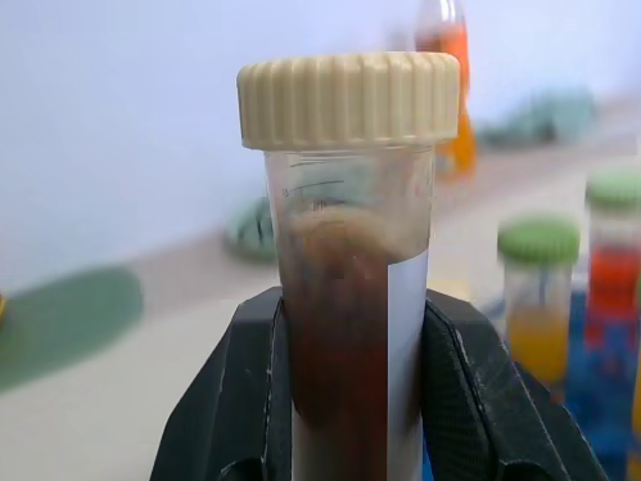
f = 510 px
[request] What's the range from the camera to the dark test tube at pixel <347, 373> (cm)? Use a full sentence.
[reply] The z-distance from the camera to the dark test tube at pixel <347, 373> is 8.0 centimeters.
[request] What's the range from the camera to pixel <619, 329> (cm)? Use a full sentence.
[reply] The z-distance from the camera to pixel <619, 329> is 27.3 centimeters.
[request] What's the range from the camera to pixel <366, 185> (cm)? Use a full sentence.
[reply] The z-distance from the camera to pixel <366, 185> is 7.3 centimeters.
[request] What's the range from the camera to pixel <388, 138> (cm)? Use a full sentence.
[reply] The z-distance from the camera to pixel <388, 138> is 7.0 centimeters.
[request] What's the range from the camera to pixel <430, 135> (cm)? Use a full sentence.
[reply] The z-distance from the camera to pixel <430, 135> is 7.2 centimeters.
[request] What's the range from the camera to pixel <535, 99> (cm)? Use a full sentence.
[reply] The z-distance from the camera to pixel <535, 99> is 79.8 centimeters.
